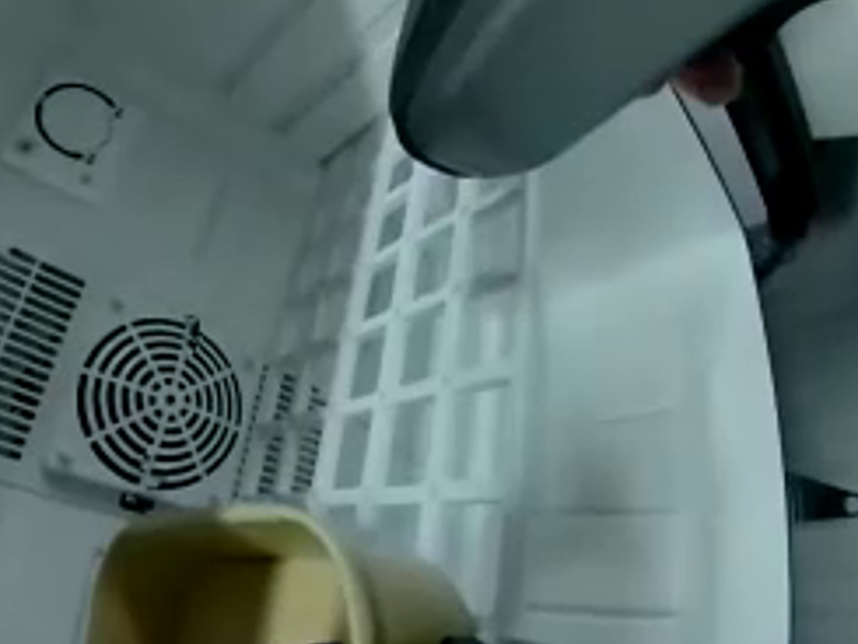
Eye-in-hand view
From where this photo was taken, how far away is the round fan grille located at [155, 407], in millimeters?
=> 231
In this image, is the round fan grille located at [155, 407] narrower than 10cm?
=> Yes.
